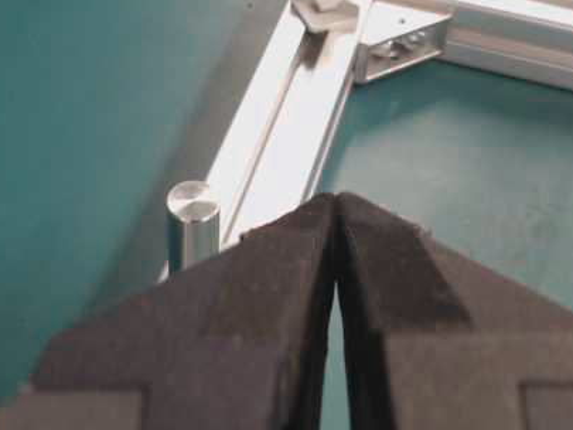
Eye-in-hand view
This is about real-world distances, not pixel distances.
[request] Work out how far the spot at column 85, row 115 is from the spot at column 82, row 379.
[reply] 0.259m
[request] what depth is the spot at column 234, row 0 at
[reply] 0.378m
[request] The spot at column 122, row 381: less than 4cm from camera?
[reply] no
